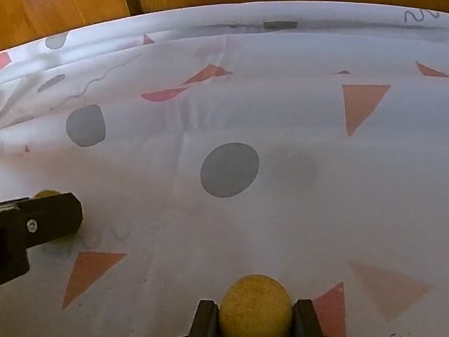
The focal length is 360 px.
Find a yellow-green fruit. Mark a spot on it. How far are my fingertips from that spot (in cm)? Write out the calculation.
Where the fingertips would meet: pixel (256, 312), depth ≈ 12.9 cm
Yellow-green fruit: pixel (254, 319), depth ≈ 11.0 cm
Forward = object depth − fingertip depth = 11.0 − 12.9 = -1.9 cm
Right of the fingertips ≈ -0.1 cm
Down from the fingertips ≈ -0.3 cm
Distance = √(forward² + right² + down²) = √((-1.9)² + (-0.1)² + (-0.3)²) = 1.9 cm
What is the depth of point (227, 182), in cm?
16.9
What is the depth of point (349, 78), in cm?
17.2
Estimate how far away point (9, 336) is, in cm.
12.4
